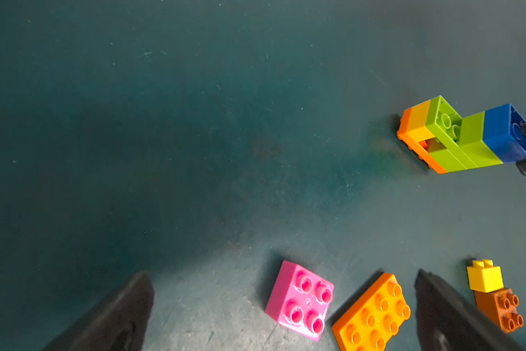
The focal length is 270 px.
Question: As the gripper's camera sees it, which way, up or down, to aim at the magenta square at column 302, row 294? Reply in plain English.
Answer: Down.

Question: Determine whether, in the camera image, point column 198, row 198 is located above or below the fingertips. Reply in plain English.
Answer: In the camera image, point column 198, row 198 is above the fingertips.

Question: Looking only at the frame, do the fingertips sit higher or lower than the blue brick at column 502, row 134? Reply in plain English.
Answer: In the frame, the fingertips appear lower than the blue brick at column 502, row 134.

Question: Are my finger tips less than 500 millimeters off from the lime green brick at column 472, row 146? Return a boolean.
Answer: true

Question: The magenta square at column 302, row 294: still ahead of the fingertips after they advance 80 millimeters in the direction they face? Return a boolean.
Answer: false

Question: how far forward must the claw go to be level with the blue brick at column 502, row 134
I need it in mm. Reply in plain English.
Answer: Looks like 121 millimeters.

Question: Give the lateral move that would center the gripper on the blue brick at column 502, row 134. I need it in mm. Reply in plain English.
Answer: Just about 163 millimeters right.

